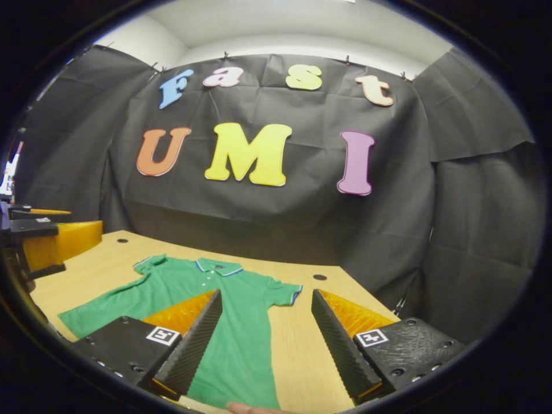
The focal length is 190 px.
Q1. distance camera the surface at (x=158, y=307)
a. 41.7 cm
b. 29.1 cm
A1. b

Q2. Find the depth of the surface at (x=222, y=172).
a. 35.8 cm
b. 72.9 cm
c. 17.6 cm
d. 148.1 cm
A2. b

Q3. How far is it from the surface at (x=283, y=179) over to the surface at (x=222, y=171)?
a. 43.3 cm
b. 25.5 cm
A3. b

